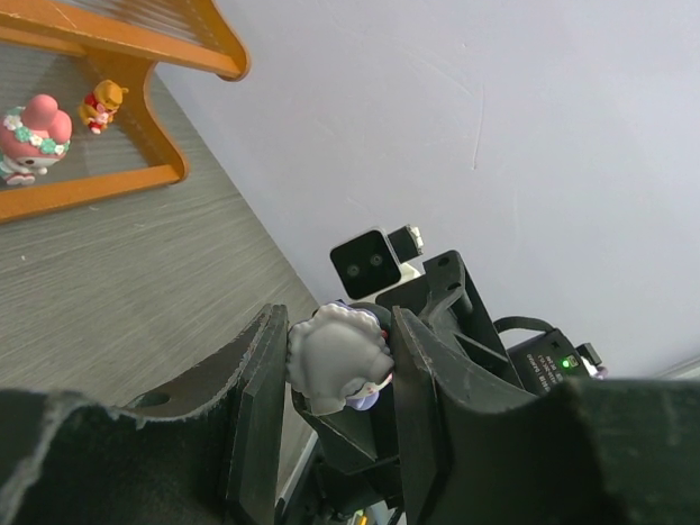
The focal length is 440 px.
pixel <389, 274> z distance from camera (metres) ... 0.307
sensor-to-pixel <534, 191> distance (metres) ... 0.633
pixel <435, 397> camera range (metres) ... 0.077
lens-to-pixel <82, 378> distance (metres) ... 0.310
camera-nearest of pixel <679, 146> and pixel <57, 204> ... pixel <57, 204>
